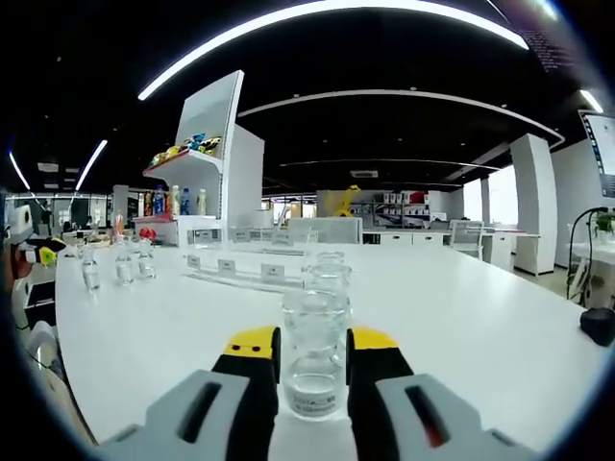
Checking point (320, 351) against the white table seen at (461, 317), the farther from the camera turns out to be the white table seen at (461, 317).
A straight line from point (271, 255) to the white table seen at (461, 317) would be 0.4 m long.
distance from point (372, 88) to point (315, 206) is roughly 3.8 m
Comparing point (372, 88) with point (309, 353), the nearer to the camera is point (309, 353).
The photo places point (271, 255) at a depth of 0.4 m.
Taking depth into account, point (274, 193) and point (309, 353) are 5.9 m apart.
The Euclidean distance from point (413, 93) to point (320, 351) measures 3.1 m.
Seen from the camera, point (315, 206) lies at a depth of 5.7 m.
